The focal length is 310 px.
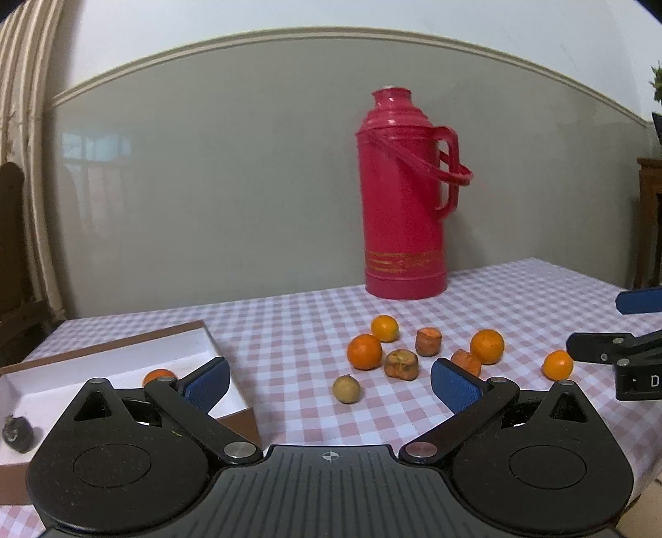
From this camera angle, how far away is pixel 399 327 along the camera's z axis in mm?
417

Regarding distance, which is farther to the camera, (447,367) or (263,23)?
(263,23)

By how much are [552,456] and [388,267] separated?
47.3 centimetres

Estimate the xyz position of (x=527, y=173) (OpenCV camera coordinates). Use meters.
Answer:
(0.509, -0.292, 0.647)

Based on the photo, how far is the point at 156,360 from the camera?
0.34 metres

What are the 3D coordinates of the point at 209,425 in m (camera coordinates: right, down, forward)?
(-0.031, 0.036, 0.069)

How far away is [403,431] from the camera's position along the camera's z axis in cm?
22.7

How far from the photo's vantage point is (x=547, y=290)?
475 millimetres

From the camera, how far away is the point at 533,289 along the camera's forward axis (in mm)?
489

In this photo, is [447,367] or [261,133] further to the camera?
[261,133]

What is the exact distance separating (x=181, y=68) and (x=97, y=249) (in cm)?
43.8

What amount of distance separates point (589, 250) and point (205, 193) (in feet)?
3.65

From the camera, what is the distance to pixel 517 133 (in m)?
0.62

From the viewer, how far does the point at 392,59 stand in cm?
53.5

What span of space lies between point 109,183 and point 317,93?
1.588ft

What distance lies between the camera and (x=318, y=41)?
0.51 meters

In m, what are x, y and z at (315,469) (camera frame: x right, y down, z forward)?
(-0.003, 0.037, 0.055)

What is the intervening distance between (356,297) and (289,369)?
0.24 m

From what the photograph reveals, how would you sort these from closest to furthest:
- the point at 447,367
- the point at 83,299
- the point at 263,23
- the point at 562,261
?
1. the point at 447,367
2. the point at 263,23
3. the point at 83,299
4. the point at 562,261

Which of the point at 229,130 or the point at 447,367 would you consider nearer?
the point at 447,367

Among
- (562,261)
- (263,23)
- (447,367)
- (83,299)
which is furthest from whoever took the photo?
(562,261)

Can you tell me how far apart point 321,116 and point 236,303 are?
405 mm

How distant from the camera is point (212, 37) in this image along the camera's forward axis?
47.8 cm
